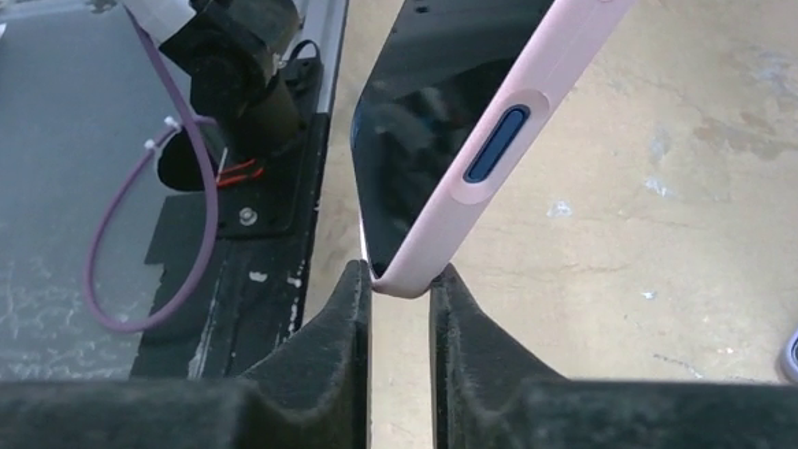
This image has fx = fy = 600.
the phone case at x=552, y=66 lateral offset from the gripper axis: 0.025 m right
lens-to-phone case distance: 0.098 m
